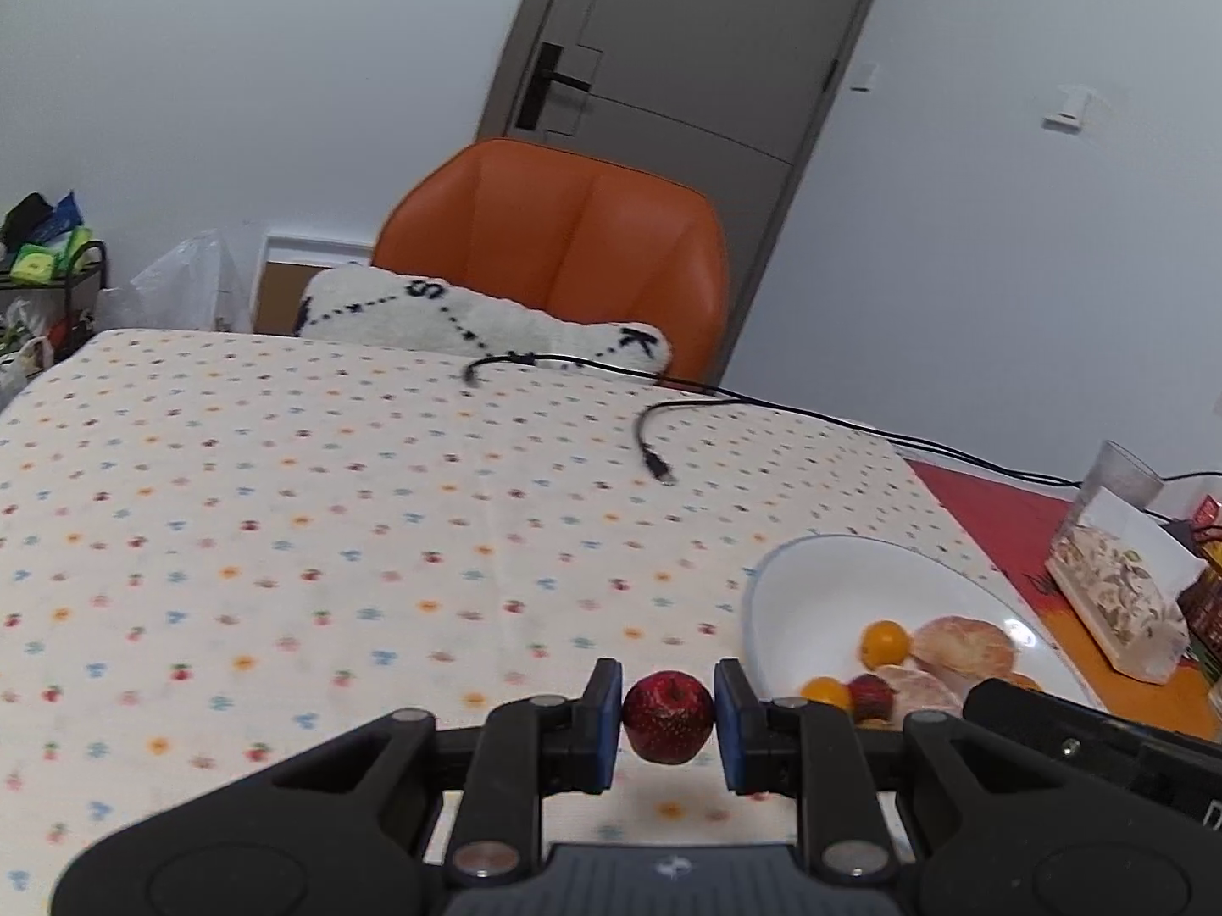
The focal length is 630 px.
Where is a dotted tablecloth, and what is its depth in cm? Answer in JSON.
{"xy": [255, 510], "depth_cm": 24.4}
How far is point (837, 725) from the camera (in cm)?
9.8
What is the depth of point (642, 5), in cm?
116.4
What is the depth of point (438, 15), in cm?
105.0
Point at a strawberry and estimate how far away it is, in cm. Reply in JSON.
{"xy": [668, 715], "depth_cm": 14.2}
